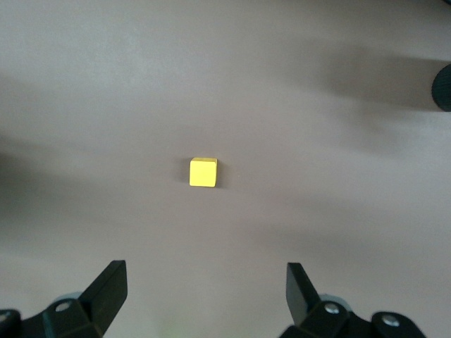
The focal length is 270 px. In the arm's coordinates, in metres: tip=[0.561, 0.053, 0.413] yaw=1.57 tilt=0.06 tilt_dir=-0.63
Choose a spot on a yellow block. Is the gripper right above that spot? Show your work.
Yellow block: at (202, 167)
Where the gripper would land: (226, 166)
Offset right in the picture ≈ -0.045 m
Offset up in the picture ≈ 0.007 m
Picture right, in the arm's axes = (cos(yaw), sin(yaw)) = (cos(1.57), sin(1.57)) = (0.001, 1.000)
Picture up, in the arm's axes = (-sin(yaw), cos(yaw)) = (-1.000, 0.001)
Move = offset right × picture right + offset up × picture up = -0.045 × (0.001, 1.000) + 0.007 × (-1.000, 0.001) = (-0.007, -0.045) m
New position = tip + move = (0.561, 0.053) + (-0.007, -0.045) = (0.554, 0.008) m
Length of the move = √((-0.007)² + (-0.045)²) = 0.046 m
Lined up (within 0.02 m)? 0.046 ≥ 0.02, so no
